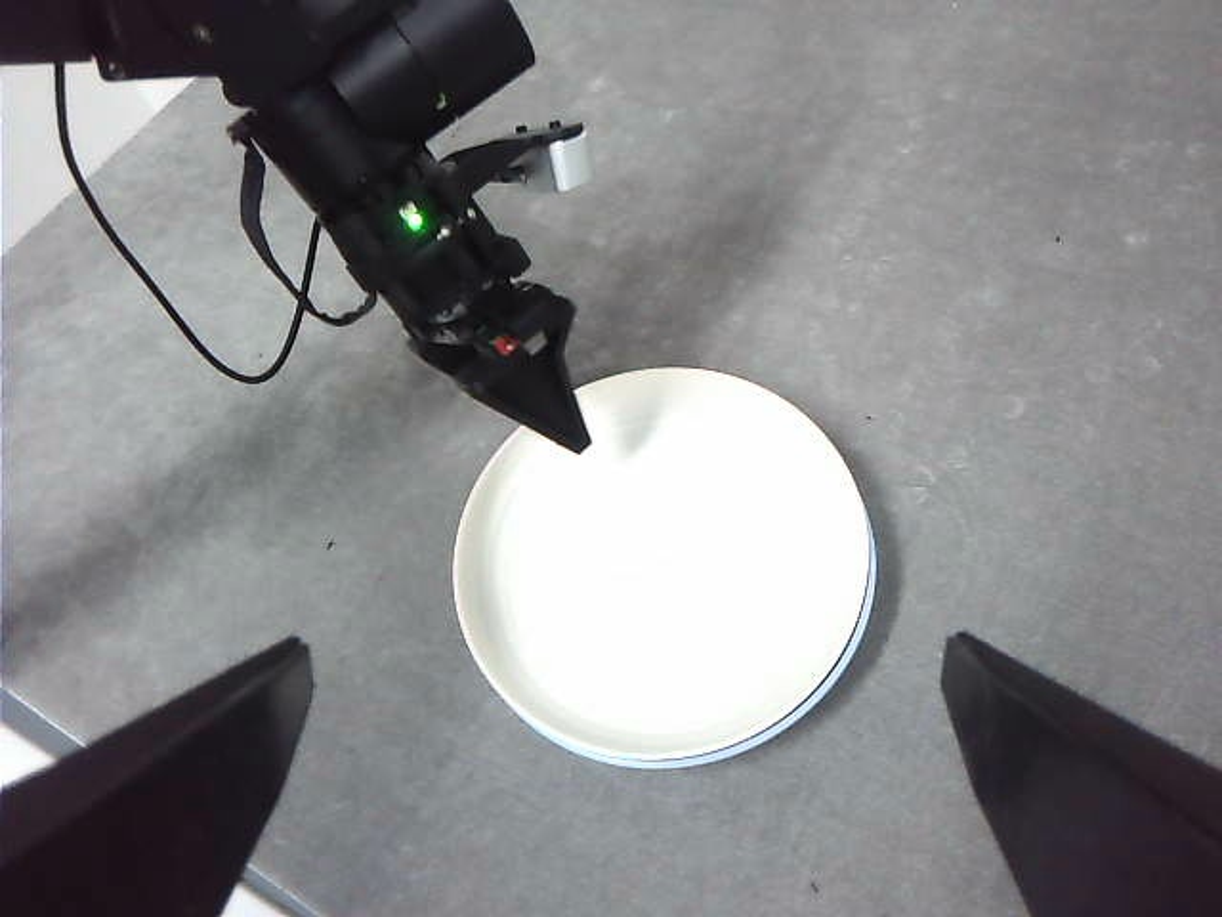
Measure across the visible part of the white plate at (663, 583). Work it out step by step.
Physical size: about 20.0 cm
Edges: (492, 683), (839, 455)
Size in pixels = sqrt((839 - 492)^2 + (683 - 455)^2) = 415 px
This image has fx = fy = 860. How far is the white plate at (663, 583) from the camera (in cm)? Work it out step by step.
Distance from the camera = focal length * physical size / size in pixels = 860 * 20.0 / 415 = 41.4 cm
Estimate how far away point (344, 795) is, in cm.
41.5
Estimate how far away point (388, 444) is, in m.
0.527
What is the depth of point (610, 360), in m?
0.531
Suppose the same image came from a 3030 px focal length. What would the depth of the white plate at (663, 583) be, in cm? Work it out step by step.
Distance from the camera = focal length * physical size / size in pixels = 3030 * 20.0 / 415 = 146.0 cm
